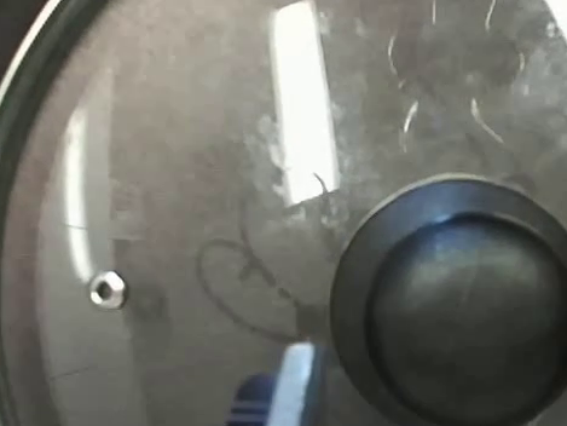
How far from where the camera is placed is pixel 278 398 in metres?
0.136

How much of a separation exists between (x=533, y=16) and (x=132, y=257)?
0.122 m

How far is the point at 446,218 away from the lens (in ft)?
0.719

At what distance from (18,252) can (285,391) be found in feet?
0.418

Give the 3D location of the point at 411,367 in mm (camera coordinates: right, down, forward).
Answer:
(32, 38, 217)

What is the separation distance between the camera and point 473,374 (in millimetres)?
214

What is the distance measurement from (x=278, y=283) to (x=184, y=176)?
0.037m

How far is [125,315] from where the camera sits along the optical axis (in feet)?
0.790

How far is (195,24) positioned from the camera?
0.237 meters

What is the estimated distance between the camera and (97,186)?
0.241 meters

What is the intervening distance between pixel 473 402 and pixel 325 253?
55mm

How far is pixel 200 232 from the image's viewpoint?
0.782ft

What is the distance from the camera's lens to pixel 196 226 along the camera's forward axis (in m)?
0.239

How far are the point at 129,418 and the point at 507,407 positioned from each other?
0.100 m

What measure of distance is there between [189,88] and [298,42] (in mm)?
31

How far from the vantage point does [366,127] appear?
23.4 centimetres

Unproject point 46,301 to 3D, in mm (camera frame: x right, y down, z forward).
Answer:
(-62, 24, 243)

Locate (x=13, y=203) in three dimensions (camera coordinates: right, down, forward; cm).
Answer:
(-6.9, -0.2, 24.2)
